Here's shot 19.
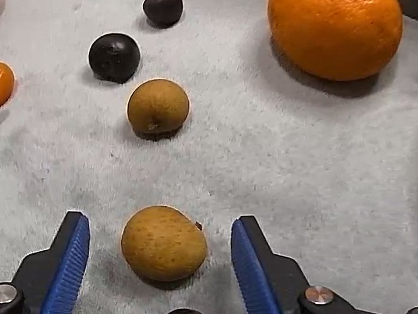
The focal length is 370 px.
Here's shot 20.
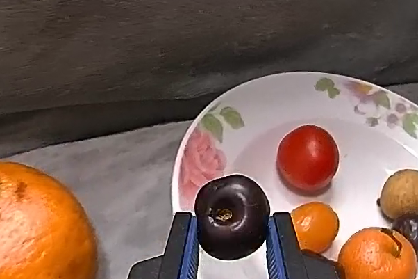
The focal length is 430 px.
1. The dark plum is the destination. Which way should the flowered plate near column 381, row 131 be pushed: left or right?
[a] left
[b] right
[a] left
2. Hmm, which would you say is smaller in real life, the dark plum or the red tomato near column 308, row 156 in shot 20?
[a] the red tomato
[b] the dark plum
[b] the dark plum
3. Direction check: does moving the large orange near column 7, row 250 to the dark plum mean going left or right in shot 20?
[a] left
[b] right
[b] right
